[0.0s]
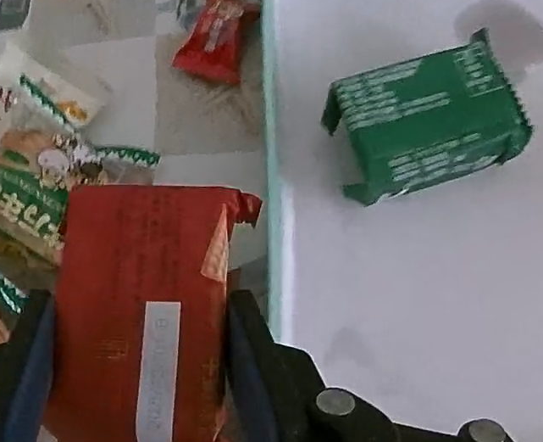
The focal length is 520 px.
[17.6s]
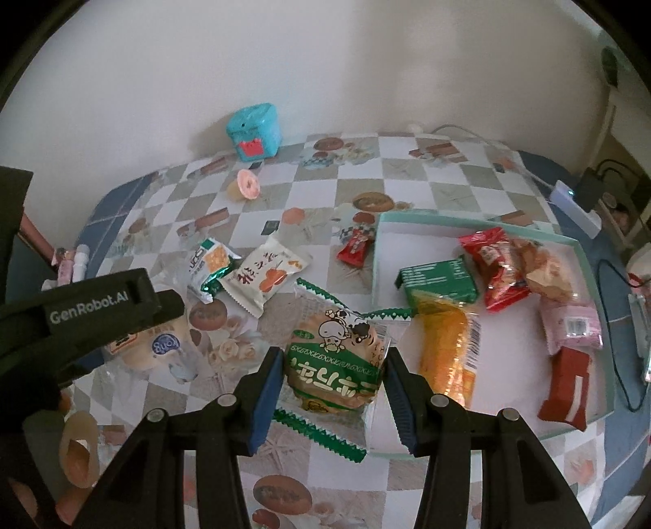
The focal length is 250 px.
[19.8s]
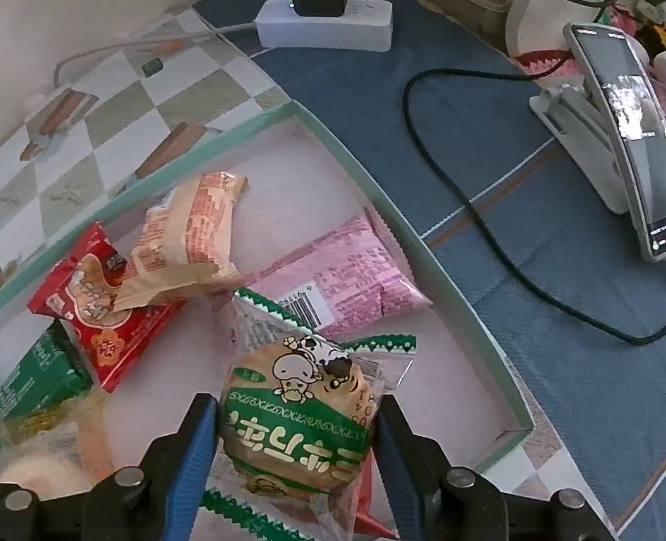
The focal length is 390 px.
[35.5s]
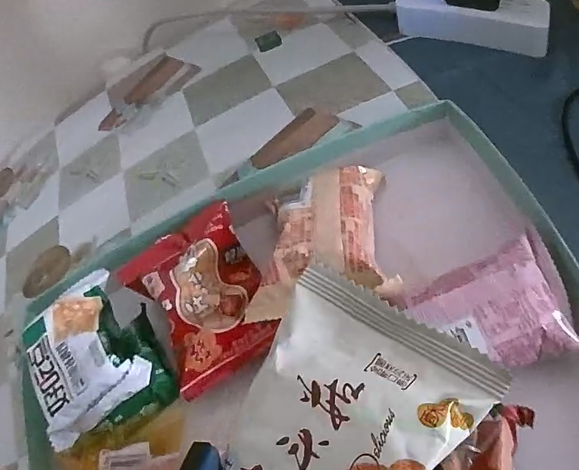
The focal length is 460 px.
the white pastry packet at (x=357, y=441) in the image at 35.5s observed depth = 10 centimetres
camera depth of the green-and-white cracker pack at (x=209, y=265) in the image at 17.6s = 26 centimetres
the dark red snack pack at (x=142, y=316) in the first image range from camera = 11 centimetres
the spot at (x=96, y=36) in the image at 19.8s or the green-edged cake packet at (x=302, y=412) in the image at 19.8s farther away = the spot at (x=96, y=36) in the image at 19.8s
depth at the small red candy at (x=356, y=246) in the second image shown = 26 centimetres
